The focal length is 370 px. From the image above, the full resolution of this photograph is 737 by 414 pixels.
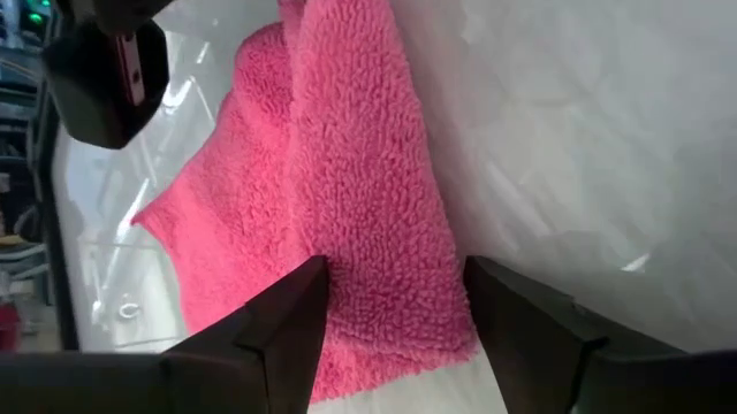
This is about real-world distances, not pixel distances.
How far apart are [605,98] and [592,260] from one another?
0.120ft

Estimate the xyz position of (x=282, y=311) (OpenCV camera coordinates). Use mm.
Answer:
(-16, 18, 68)

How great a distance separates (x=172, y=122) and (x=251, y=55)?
0.115 metres

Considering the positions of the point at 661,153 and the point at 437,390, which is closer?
the point at 661,153

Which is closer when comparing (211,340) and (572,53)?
(211,340)

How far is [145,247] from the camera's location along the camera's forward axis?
0.276m

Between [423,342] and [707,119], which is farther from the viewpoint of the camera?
[423,342]

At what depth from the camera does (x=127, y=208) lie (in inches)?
11.87

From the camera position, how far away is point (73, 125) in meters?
0.156

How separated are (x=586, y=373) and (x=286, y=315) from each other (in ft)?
0.169

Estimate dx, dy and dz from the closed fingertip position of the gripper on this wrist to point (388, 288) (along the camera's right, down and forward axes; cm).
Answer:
(-0.5, 0.3, -0.5)

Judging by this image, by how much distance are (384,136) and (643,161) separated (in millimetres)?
62

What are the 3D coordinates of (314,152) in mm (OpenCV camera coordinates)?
(-17, -18, 113)

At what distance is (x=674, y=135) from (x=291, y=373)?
0.089 metres

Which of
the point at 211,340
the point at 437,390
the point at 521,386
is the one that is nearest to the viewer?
the point at 211,340

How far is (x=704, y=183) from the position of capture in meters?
0.072

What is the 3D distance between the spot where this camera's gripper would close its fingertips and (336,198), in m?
0.030

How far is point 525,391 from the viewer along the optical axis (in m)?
0.079

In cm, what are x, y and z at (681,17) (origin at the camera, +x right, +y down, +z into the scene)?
(6.1, -3.8, 7.3)

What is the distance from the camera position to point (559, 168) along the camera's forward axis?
8.9 cm

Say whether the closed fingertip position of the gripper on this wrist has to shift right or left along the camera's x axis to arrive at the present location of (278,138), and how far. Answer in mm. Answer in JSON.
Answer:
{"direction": "left", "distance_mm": 47}

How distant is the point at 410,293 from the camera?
102 millimetres

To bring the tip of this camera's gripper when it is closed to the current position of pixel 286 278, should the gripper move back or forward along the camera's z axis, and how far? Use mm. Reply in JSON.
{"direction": "back", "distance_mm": 24}

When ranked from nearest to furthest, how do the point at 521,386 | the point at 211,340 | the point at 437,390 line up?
the point at 211,340
the point at 521,386
the point at 437,390

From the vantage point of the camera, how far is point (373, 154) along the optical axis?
0.352ft

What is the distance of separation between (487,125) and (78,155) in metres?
0.464

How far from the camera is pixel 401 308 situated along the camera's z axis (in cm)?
10.3
